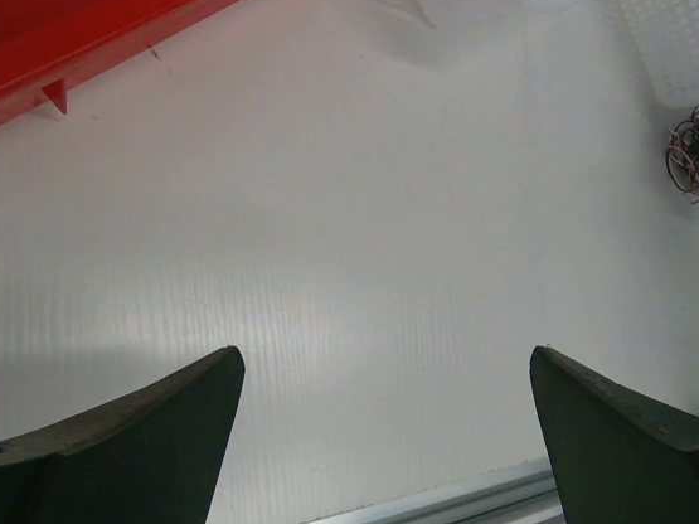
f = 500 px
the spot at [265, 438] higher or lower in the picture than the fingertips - lower
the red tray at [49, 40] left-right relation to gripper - left
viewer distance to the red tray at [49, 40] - 17.4 cm
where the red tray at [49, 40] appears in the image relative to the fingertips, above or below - above
